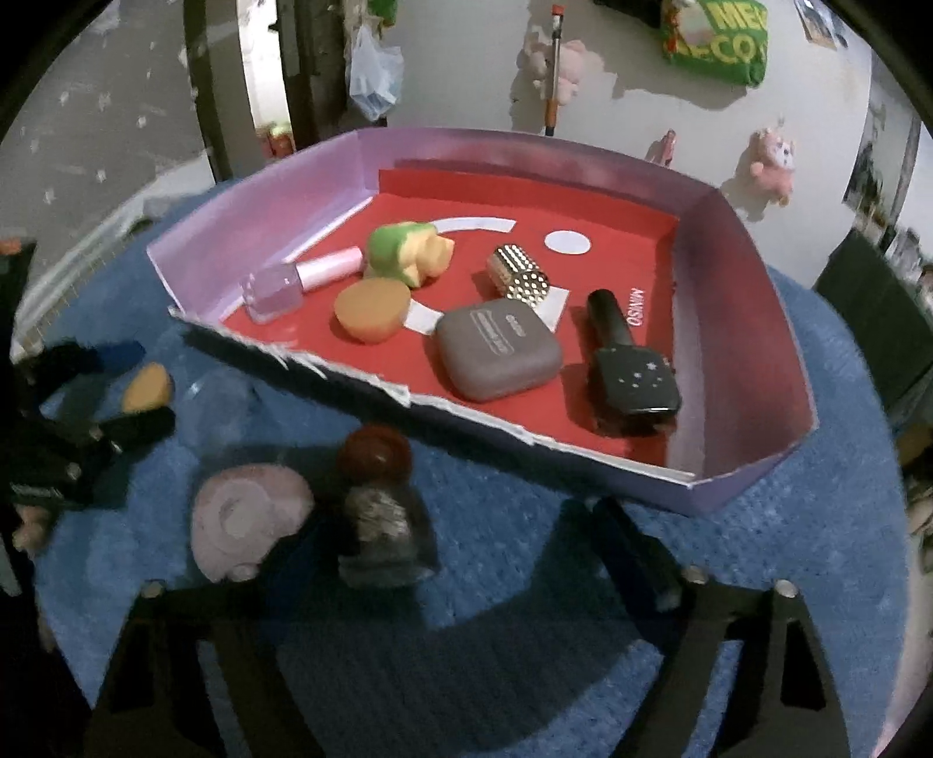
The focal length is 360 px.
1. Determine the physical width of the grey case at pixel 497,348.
Around 4.7cm across.
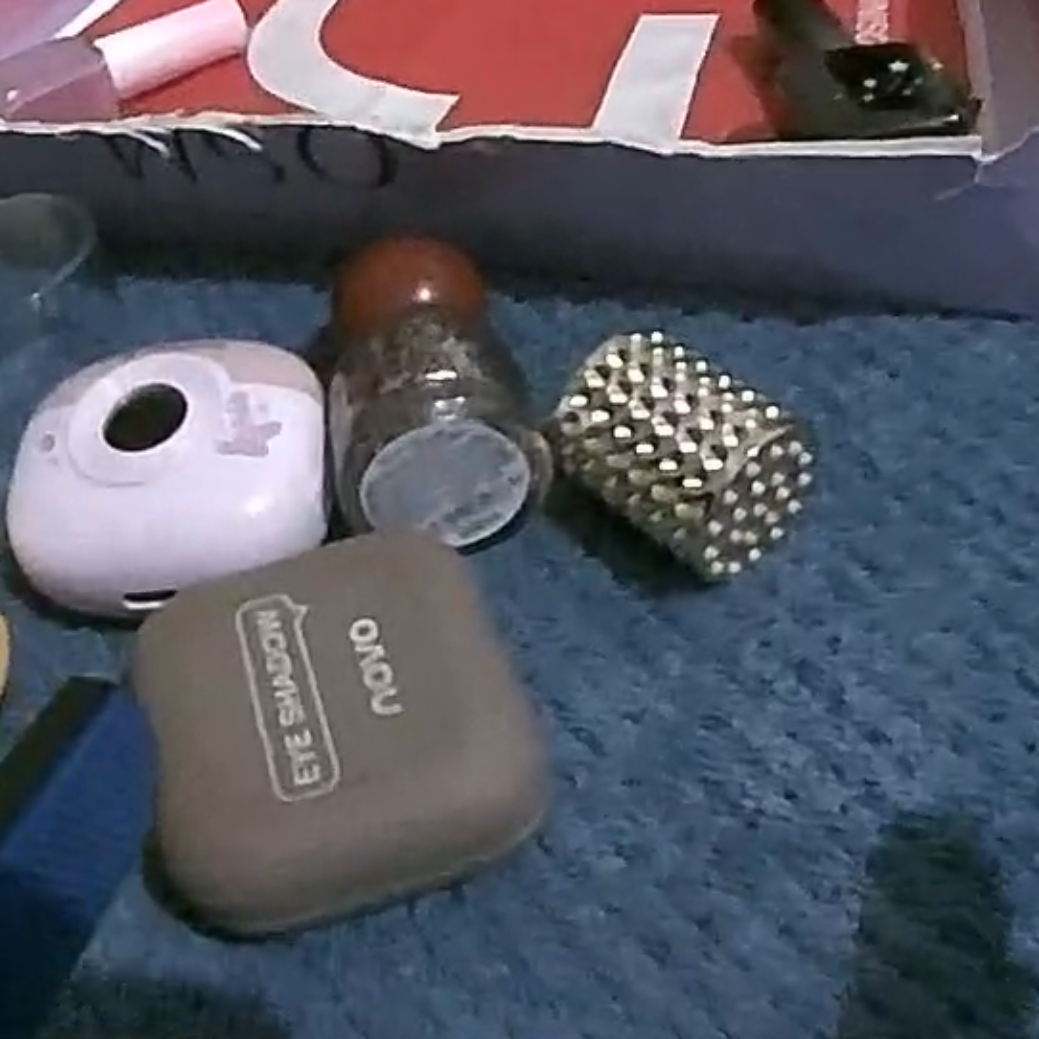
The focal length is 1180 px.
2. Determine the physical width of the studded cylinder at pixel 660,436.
Around 2.4cm across.
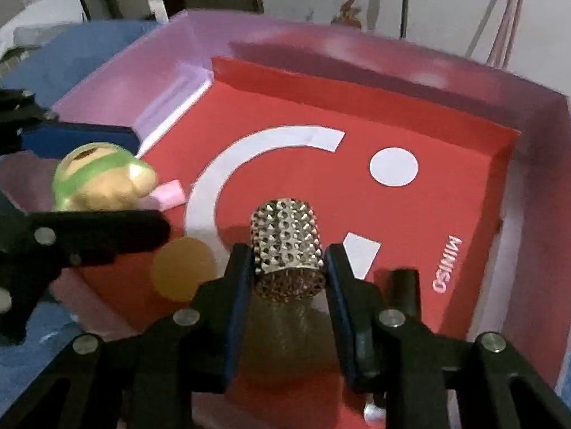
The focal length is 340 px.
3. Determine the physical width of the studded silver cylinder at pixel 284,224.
Around 2.2cm across.
